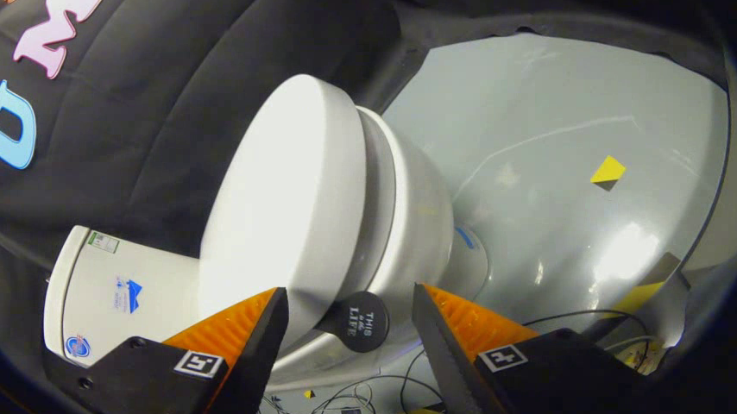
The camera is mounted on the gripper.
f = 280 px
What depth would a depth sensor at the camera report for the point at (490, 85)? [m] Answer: Roughly 0.462 meters.
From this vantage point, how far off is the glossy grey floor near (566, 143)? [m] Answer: Roughly 0.320 meters.
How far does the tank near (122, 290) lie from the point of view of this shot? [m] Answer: Roughly 0.295 meters.
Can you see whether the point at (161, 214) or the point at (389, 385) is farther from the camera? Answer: The point at (161, 214).
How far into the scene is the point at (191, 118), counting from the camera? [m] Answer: Roughly 0.590 meters.
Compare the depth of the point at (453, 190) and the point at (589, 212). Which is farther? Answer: The point at (453, 190).
